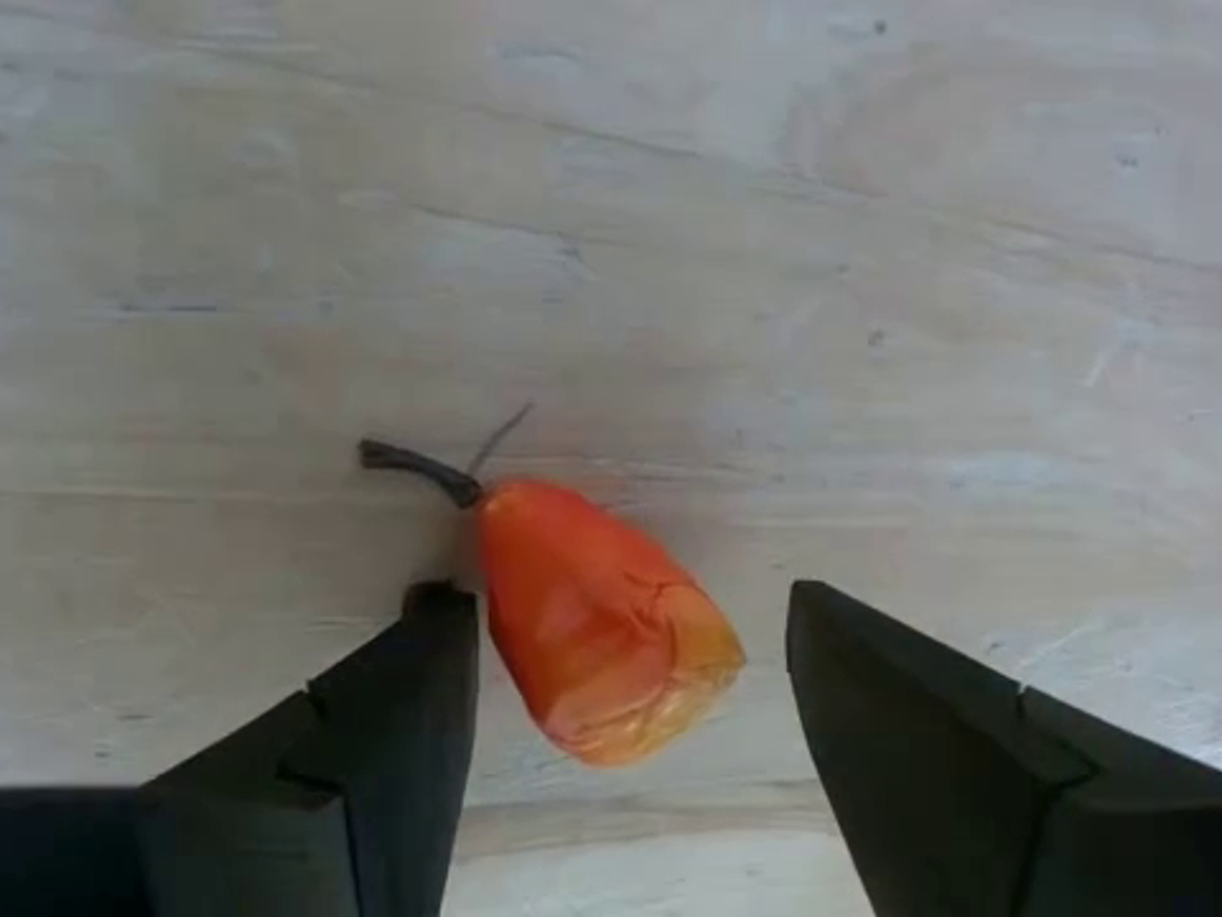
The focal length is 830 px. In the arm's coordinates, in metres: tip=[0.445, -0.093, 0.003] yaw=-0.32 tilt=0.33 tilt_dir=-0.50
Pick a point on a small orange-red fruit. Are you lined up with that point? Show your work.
Small orange-red fruit: pixel (599, 625)
Spot straight below the gripper: (624, 611)
Error right in the picture: about -0.009 m
Error up in the picture: about 0.009 m
Picture right, in the arm's axes = (cos(yaw), sin(yaw)) = (cos(-0.32), sin(-0.32)) = (0.949, -0.315)
Picture up, in the arm's axes = (-sin(yaw), cos(yaw)) = (0.315, 0.949)
Move = error right * picture right + error up * picture up = -0.009 * (0.949, -0.315) + 0.009 * (0.315, 0.949) = (-0.006, 0.011) m
Target = tip + move = (0.445, -0.093) + (-0.006, 0.011) = (0.439, -0.082) m
Length of the move = sqrt((-0.006)^2 + 0.011^2) = 0.013 m
Lined up (within 0.02 m)? 0.013 < 0.02, so yes
